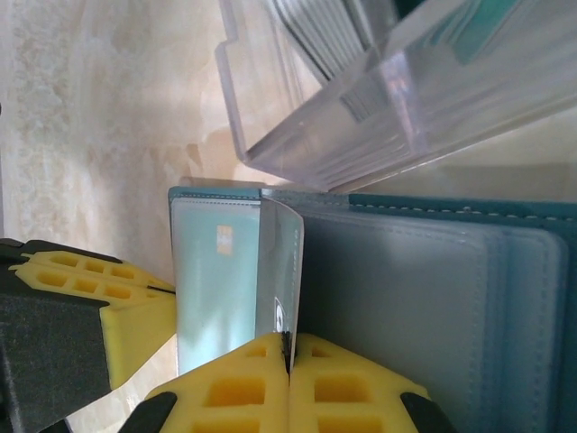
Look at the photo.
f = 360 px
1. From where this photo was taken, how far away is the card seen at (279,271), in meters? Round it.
Depth: 0.10 meters.
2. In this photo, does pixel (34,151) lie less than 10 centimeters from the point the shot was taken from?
No
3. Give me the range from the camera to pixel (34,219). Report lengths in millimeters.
Close to 379 millimeters.
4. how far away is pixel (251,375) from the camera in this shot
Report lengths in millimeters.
It's 70 millimeters away.
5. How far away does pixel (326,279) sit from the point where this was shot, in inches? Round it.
Approximately 4 inches.
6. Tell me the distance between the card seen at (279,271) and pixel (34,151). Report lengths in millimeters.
Roughly 374 millimeters.
